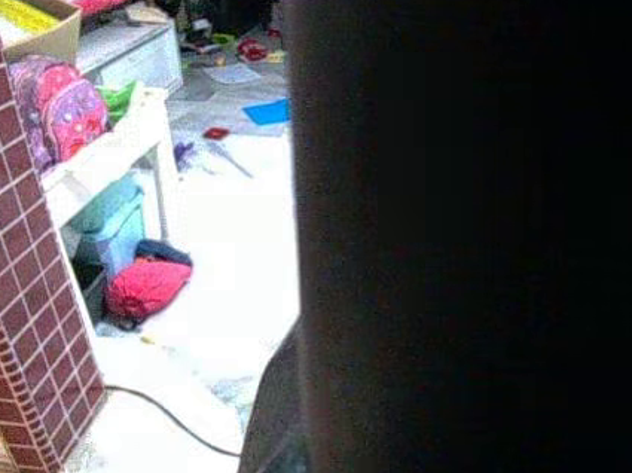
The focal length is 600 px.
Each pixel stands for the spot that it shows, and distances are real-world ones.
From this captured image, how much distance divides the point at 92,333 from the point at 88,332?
0.056ft

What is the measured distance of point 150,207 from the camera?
4.731ft

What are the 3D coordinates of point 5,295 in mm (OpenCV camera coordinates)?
(-406, 76, 845)

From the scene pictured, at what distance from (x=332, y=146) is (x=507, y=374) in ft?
0.098

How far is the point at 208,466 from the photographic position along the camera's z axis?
984mm

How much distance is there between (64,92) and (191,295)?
497mm

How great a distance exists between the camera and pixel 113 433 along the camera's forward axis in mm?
1053

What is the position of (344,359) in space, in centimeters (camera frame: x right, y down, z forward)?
(0.3, 1.4, 7.1)

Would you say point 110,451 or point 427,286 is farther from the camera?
point 110,451

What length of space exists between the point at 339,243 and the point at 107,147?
1.124 m

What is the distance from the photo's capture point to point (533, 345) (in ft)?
0.197

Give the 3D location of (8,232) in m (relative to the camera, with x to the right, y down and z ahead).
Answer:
(-0.402, -0.006, 0.839)

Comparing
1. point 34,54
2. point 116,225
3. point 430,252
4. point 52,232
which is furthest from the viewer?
point 116,225

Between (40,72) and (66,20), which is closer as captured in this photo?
(40,72)

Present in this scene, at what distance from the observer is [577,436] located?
0.064 m

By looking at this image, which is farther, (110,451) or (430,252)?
(110,451)

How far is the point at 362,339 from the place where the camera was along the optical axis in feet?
0.224

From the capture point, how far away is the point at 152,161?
1.342 metres

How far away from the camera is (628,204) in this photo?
0.054 m

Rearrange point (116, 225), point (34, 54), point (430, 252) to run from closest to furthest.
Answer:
point (430, 252)
point (34, 54)
point (116, 225)

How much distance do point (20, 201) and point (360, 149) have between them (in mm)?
891

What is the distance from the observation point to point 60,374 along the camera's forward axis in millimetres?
980
